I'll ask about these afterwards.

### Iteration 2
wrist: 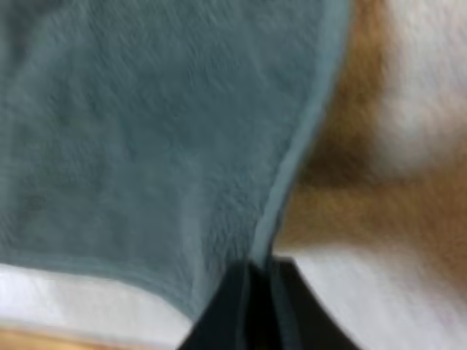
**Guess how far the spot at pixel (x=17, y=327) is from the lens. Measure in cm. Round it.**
35

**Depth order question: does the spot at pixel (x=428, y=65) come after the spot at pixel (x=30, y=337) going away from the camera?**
no

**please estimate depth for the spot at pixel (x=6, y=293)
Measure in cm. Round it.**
34


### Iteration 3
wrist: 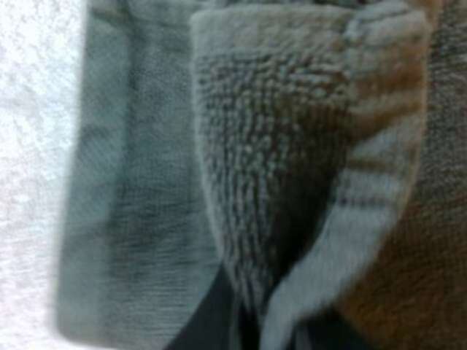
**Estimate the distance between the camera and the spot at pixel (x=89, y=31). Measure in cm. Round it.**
17

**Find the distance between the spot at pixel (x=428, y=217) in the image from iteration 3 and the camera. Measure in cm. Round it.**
15


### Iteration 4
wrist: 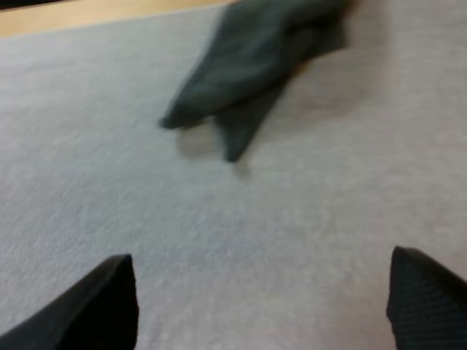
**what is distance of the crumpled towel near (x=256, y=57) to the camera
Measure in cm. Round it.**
45

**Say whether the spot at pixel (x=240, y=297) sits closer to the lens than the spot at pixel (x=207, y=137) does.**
yes

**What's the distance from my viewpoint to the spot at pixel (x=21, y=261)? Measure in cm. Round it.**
45

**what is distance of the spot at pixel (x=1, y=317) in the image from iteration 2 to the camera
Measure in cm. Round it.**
36


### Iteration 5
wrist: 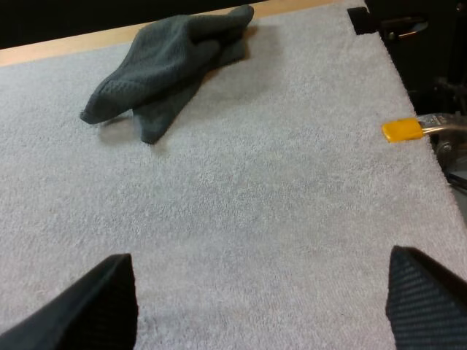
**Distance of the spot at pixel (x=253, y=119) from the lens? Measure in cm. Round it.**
48

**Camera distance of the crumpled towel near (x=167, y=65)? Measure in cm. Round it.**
51

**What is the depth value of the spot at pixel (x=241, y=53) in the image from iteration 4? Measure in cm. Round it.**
46

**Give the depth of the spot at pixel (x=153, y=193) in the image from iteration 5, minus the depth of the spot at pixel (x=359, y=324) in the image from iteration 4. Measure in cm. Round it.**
8

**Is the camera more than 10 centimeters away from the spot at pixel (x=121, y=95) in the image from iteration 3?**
yes

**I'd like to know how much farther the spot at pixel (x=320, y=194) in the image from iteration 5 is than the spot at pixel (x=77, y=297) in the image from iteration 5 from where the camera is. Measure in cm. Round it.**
31

